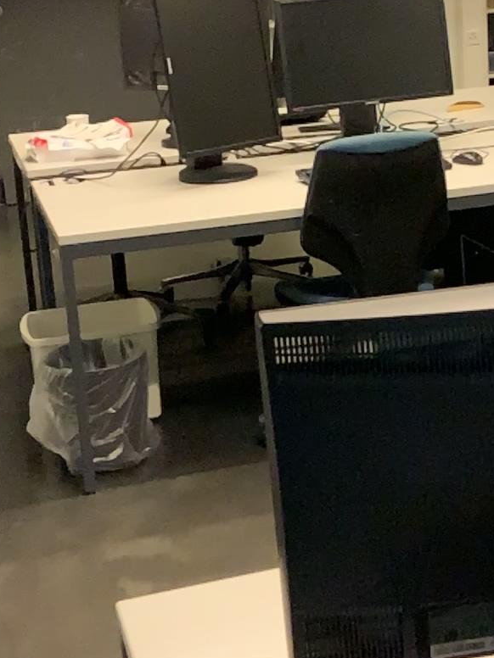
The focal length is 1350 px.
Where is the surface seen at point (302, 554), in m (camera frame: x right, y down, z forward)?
(0.05, 0.20, 1.21)

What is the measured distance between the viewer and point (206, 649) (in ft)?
5.09

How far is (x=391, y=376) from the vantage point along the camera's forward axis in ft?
3.79

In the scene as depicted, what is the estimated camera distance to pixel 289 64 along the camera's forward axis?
453cm

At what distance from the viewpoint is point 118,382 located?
3.74 meters

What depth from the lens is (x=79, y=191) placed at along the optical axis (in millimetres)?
4018

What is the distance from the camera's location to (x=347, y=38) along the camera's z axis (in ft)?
14.1

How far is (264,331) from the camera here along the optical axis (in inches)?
46.1

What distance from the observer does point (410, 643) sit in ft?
4.13

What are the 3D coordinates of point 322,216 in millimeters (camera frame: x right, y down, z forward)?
(196, -294, 3532)

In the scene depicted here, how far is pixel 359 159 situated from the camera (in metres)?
3.55
